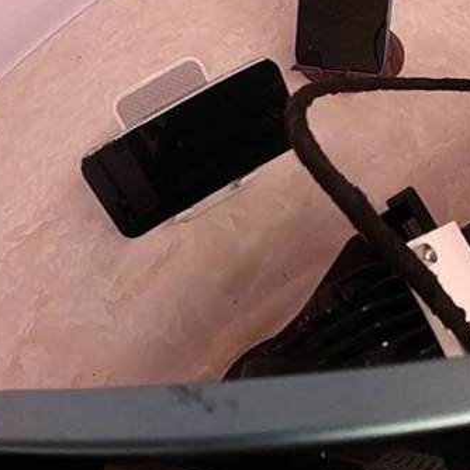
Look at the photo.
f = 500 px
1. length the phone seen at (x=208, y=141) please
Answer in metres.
0.143 metres.
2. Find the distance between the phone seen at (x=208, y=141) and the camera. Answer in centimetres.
31.7 centimetres.
